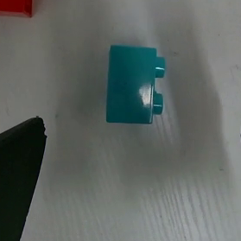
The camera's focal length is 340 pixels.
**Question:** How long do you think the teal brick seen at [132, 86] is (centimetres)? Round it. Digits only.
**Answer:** 3

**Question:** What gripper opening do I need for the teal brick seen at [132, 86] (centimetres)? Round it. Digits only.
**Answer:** 2

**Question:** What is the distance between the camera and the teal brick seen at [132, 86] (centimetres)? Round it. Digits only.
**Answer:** 14

